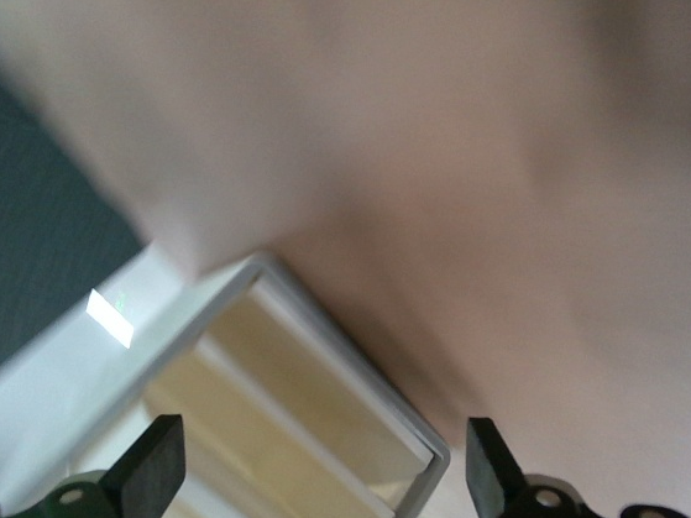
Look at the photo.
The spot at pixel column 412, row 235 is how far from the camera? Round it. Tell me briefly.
It's roughly 24 centimetres from the lens.

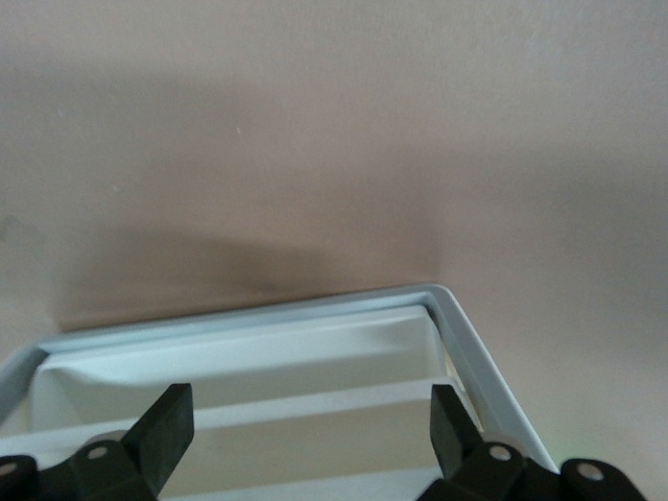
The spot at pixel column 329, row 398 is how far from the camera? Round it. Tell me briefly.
It's roughly 20 centimetres from the lens.

